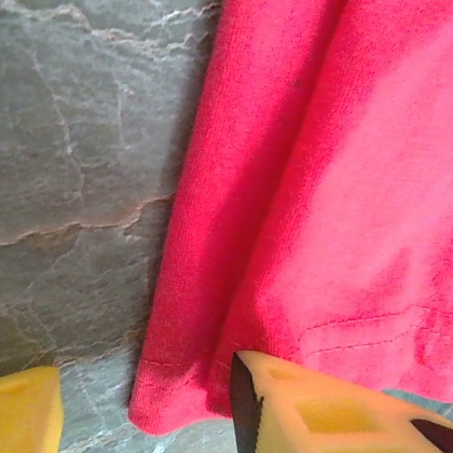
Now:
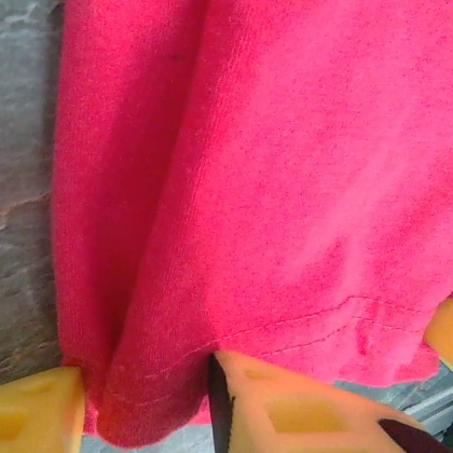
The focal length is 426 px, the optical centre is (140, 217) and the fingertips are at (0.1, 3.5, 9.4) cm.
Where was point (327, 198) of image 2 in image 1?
[399, 211]
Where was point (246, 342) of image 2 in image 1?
[322, 336]
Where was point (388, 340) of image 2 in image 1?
[446, 350]
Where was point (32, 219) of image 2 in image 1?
[160, 214]
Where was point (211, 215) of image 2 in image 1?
[308, 218]
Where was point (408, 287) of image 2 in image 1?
out of view
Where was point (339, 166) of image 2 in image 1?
[413, 183]
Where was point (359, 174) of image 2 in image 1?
[429, 191]
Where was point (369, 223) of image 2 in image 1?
[430, 237]
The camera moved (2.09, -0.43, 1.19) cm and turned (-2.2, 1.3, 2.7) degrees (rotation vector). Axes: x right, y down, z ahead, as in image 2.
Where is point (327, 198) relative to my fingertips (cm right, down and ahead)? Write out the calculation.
Same point in image 1: (399, 211)
Lens distortion: small
Corrected for the turn = (399, 211) rotated by (2.2, -1.3, -2.7) degrees = (385, 183)
Parallax in x = 385 − 327 = 58 px
Pixels from centre = 385 − 140 = 245 px
Depth = (focal length × move right − pixels from centre × move ahead) / parallax = (426 × 2.09 − 245 × 1.19) / 58 = (890.34 − 291.55) / 58 = 598.79 / 58 = 10.3 cm
Right of the camera = (x − centre x) × depth / focal length = (327 − 140) × 10.3 / 426 = 4.5 cm
Down from the camera = (y − centre y) × depth / focal length = (198 − 217) × 10.3 / 426 = -0.5 cm
From the fingertips = (right, down, depth) − fingertips = (4.5, -0.5, 10.3) − (0.1, 3.5, 9.4) = (4.4, -4.0, 0.9) cm
Would the fingertips close on that exact spot? no
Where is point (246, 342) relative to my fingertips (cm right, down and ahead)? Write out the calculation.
Same point in image 1: (322, 336)
Lens distortion: small
Corrected for the turn = (322, 336) rotated by (2.2, -1.3, -2.7) degrees = (314, 309)
Parallax in x = 314 − 246 = 68 px
Pixels from centre = 314 − 140 = 174 px
Depth = (focal length × move right − pixels from centre × move ahead) / parallax = (426 × 2.09 − 174 × 1.19) / 68 = (890.34 − 207.06) / 68 = 683.28 / 68 = 10.0 cm
Right of the camera = (x − centre x) × depth / focal length = (246 − 140) × 10.0 / 426 = 2.5 cm
Down from the camera = (y − centre y) × depth / focal length = (342 − 217) × 10.0 / 426 = 2.9 cm
From the fingertips = (right, down, depth) − fingertips = (2.5, 2.9, 10.0) − (0.1, 3.5, 9.4) = (2.4, -0.6, 0.6) cm
Would the fingertips close on that exact spot? maybe
